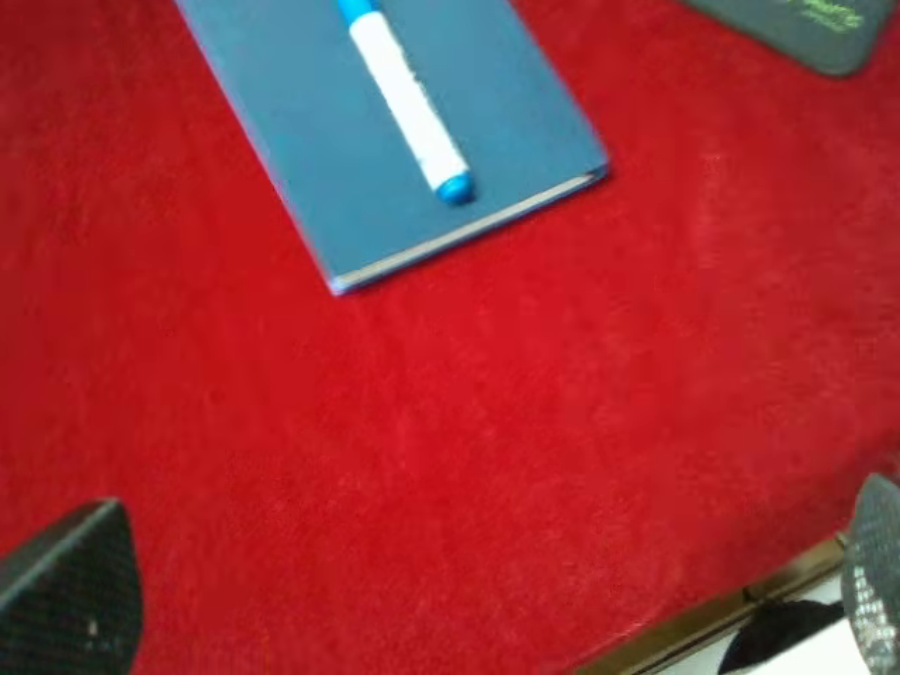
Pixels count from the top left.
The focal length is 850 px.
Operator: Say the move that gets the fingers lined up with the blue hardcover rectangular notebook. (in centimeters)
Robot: 7.6 centimeters to the left and 2.2 centimeters up
